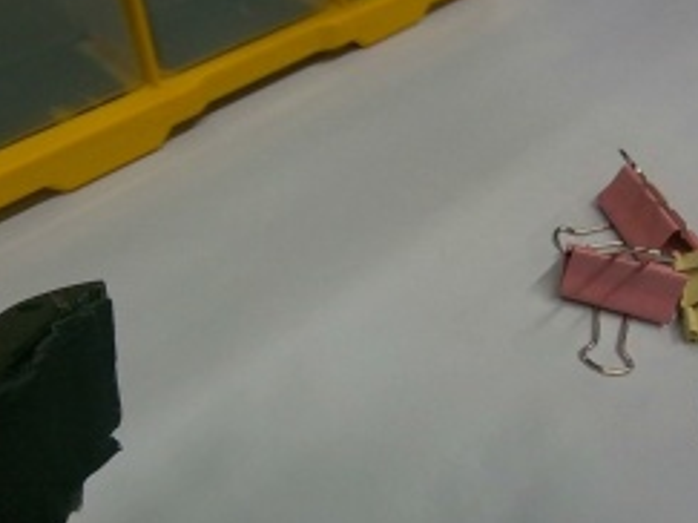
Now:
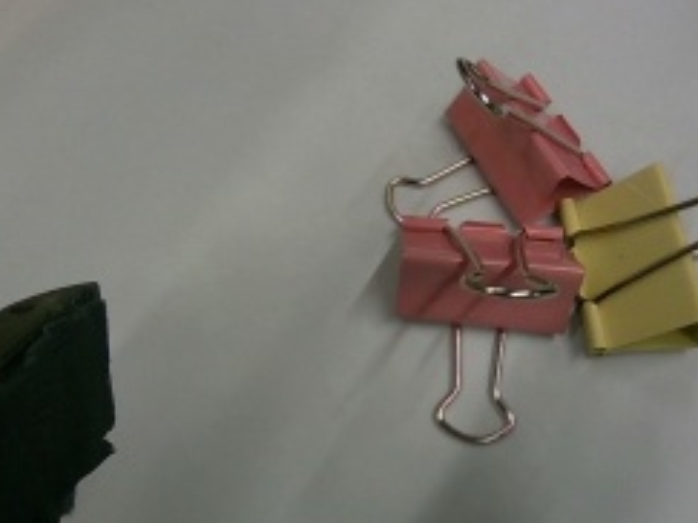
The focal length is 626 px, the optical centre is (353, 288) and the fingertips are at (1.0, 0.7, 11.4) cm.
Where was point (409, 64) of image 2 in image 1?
[573, 170]
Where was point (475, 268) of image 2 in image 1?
[616, 264]
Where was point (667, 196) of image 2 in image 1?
out of view
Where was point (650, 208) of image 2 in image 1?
out of view
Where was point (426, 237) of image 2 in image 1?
[581, 251]
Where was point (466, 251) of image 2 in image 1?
[609, 258]
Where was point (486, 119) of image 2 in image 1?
[627, 197]
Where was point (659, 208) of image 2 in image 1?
out of view
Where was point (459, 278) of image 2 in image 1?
[604, 272]
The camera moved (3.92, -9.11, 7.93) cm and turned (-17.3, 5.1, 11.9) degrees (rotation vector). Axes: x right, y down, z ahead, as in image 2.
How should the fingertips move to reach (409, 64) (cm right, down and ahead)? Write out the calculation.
In image 1: (573, 170)
Lens distortion: small
With the camera's turn undone = (573, 170) rotated by (17.3, -5.1, -11.9) degrees = (482, -80)
Disparity in y = -80 − 64 = -144 px
Pixels from centre = -80 − 288 = -368 px
Depth = (focal length × move down − pixels from centre × move ahead) / disparity = (626 × (-9.11) − (-368) × 7.93) / (-144) = (-5702.86 − (-2918.24)) / (-144) = -2784.62 / (-144) = 19.3 cm
Right of the camera = (x − centre x) × depth / focal length = (409 − 353) × 19.3 / 626 = 1.7 cm
Down from the camera = (y − centre y) × depth / focal length = (64 − 288) × 19.3 / 626 = -6.9 cm
From the fingertips = (right, down, depth) − fingertips = (1.7, -6.9, 19.3) − (1.0, 0.7, 11.4) = (0.7, -7.6, 7.9) cm
Between the fingers? no
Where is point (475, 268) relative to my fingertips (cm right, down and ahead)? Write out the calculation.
In image 1: (616, 264)
Lens distortion: small
With the camera's turn undone = (616, 264) rotated by (17.3, -5.1, -11.9) degrees = (538, 20)
Disparity in y = 20 − 268 = -248 px
Pixels from centre = 20 − 288 = -268 px
Depth = (focal length × move down − pixels from centre × move ahead) / disparity = (626 × (-9.11) − (-268) × 7.93) / (-248) = (-5702.86 − (-2125.24)) / (-248) = -3577.62 / (-248) = 14.4 cm
Right of the camera = (x − centre x) × depth / focal length = (475 − 353) × 14.4 / 626 = 2.8 cm
Down from the camera = (y − centre y) × depth / focal length = (268 − 288) × 14.4 / 626 = -0.5 cm
From the fingertips = (right, down, depth) − fingertips = (2.8, -0.5, 14.4) − (1.0, 0.7, 11.4) = (1.8, -1.2, 3.0) cm
Between the fingers? no
